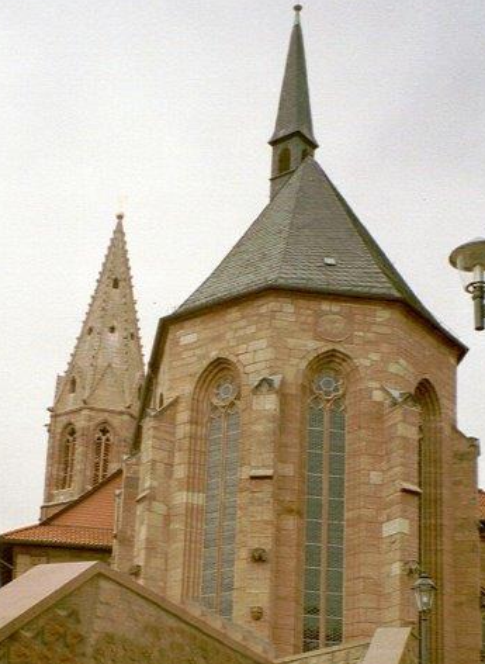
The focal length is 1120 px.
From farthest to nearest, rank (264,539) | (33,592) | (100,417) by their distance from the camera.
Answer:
(100,417) → (264,539) → (33,592)

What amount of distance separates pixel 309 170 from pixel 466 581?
410 inches

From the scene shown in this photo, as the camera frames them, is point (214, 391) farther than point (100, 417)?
No

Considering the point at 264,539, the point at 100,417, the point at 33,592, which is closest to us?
the point at 33,592

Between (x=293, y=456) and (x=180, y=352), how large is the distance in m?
3.64

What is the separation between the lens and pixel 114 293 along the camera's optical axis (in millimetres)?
58461

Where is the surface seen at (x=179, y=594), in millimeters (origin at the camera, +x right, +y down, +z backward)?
(-1162, 4816, -20401)

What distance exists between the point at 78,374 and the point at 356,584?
124 ft

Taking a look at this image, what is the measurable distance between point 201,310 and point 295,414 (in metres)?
3.16

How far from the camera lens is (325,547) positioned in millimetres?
20076

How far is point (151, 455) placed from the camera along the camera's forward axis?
70.7ft

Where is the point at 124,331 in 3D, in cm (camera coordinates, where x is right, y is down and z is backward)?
(-604, -4, -5713)

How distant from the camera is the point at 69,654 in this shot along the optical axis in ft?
24.6

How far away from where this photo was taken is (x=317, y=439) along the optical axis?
20.9 m

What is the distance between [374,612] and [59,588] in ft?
41.4

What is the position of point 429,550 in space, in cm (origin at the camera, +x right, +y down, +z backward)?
(358, 419, -2136)

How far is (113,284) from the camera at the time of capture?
58.8m

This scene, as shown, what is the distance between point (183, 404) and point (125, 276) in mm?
38119

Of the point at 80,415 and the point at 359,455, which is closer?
the point at 359,455

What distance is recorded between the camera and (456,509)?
21924mm

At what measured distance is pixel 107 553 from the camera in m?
29.9

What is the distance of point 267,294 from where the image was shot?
21.7 meters

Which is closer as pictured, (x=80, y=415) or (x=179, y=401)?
(x=179, y=401)
